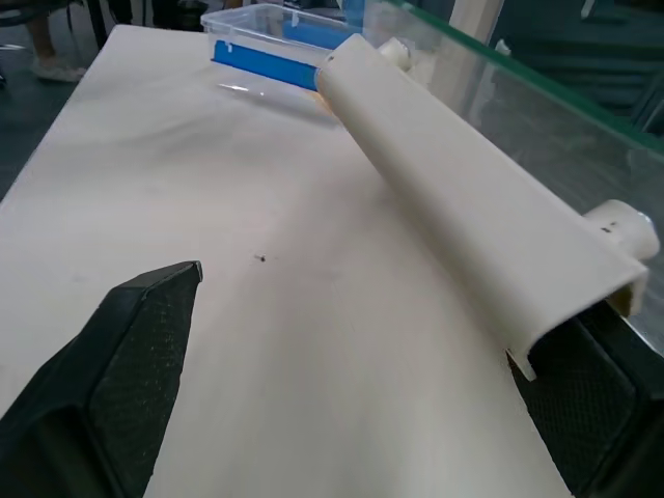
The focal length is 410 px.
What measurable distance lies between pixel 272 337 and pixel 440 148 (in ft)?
0.429

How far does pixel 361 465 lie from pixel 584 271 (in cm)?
12.9

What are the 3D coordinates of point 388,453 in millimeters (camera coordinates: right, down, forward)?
(26, 85, 168)

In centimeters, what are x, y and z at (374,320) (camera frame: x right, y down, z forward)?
(2.6, 3.9, 22.0)

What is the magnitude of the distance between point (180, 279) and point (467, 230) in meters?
0.062

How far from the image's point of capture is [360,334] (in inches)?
8.36

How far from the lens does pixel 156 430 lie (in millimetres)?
72

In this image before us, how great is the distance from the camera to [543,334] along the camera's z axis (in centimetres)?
7.0

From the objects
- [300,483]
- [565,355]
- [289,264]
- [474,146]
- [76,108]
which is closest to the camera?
[565,355]

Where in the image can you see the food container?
[275, 35]

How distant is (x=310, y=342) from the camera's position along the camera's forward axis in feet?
0.669

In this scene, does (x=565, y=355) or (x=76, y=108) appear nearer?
(x=565, y=355)

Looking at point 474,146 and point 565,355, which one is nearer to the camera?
point 565,355

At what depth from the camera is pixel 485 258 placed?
0.266ft

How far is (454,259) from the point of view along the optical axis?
9.4cm

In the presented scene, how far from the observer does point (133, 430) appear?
0.064 metres

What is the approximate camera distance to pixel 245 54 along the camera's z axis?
38.5 cm

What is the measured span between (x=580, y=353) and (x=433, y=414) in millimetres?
132
